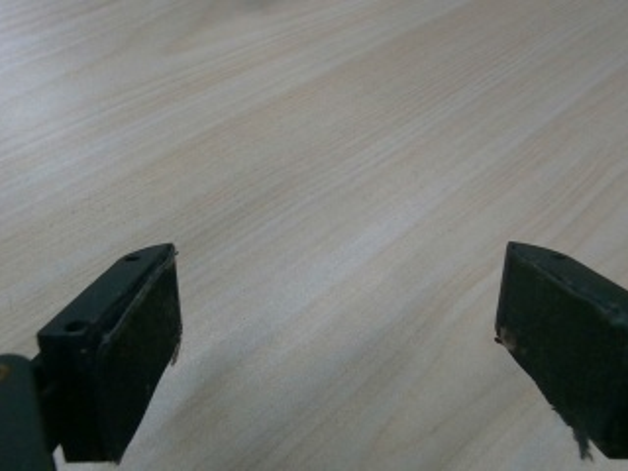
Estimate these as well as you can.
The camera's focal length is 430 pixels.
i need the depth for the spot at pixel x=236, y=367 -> 12 centimeters.
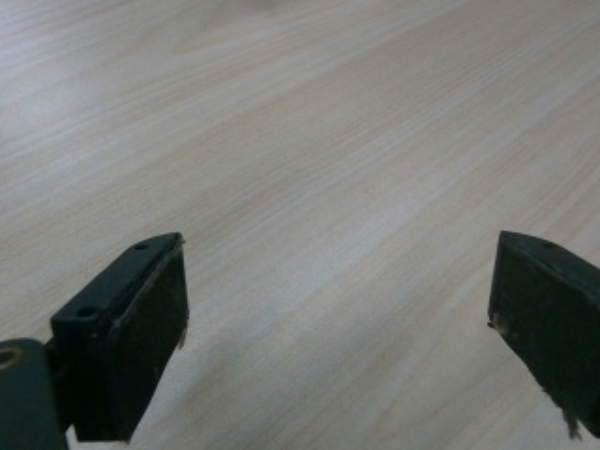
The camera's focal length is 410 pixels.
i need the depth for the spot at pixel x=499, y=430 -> 11 centimeters.
